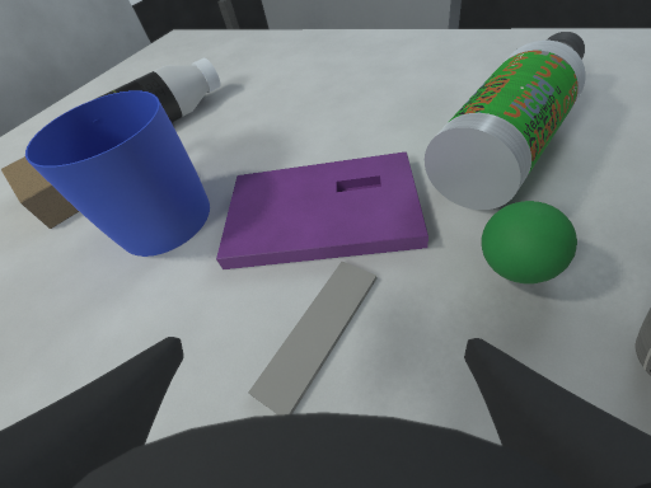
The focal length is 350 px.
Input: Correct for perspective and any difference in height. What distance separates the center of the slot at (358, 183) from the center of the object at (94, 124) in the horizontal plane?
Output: Approximately 143 mm.
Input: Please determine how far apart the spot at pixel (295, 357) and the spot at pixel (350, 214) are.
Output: Approximately 91 mm.
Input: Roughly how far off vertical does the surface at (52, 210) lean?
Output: Approximately 0°.
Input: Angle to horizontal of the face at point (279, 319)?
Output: Approximately 0°.
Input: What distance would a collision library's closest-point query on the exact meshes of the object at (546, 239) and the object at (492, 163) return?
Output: Approximately 12 mm.
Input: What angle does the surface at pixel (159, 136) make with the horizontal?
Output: Approximately 90°.
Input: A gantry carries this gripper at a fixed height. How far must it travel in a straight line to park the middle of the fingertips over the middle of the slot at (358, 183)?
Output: Approximately 138 mm.
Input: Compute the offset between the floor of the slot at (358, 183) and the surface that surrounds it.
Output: Approximately 7 mm.
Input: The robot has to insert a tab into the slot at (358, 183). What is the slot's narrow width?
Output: Approximately 11 mm.
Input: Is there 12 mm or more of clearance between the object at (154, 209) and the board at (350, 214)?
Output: Yes.
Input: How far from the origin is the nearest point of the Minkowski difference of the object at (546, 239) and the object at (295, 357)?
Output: Approximately 55 mm.
